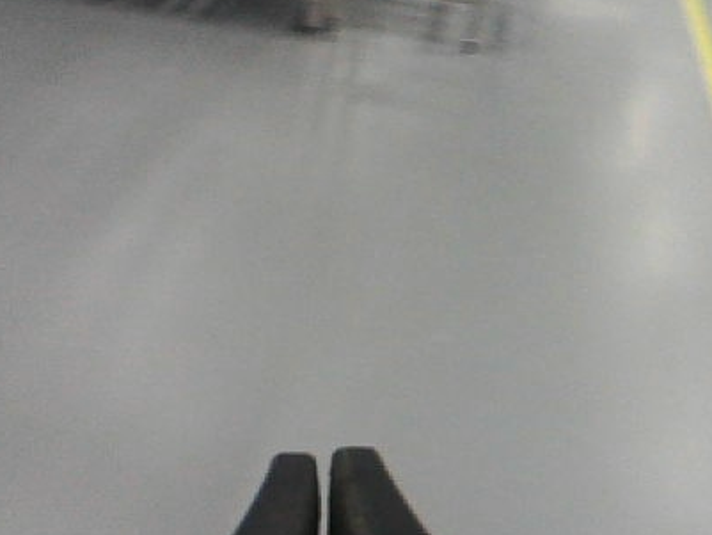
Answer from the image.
Q1. From where this photo was taken, how far away is point (558, 70)? Answer in a sentence.
A1. The camera is 2.82 m from point (558, 70).

Q2. How far apart are point (570, 77) and point (260, 6) in real space, point to point? Tell me briefly.
A2. Around 1.06 m, point to point.

Q3. How much distance separates the camera from point (640, 274)? Tell me briefly.
A3. 1.95 m from the camera.

Q4. Quick one: depth of point (228, 23)? Tell me briefly.
A4. 2.87 m, roughly.

Q5. What depth would a depth sensor at the camera report for point (473, 303)? Answer in a sentence.
A5. It's 1.80 m away.

